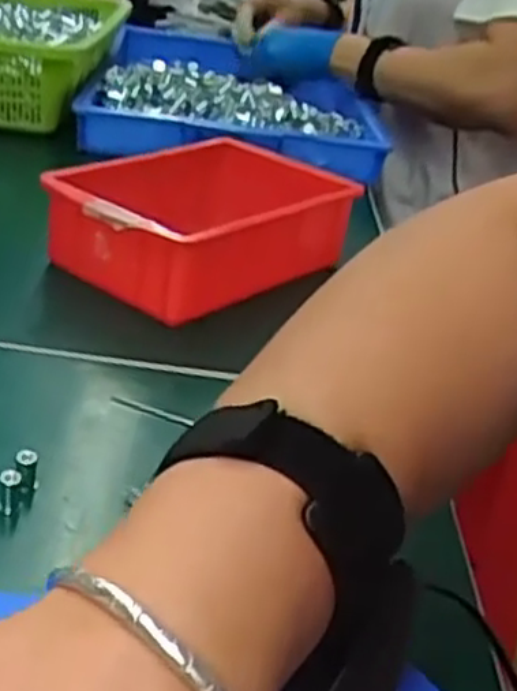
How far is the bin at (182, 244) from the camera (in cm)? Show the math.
Endpoints: (48, 253), (363, 190)
True span: about 22.2 cm
Apparent span = sqrt((363 - 48)^2 + (253 - 190)^2) = 321 px
Focal length: about 920 px
Distance from the camera = focal length * true span / apparent span = 920 * 22.2 / 321 = 63.6 cm
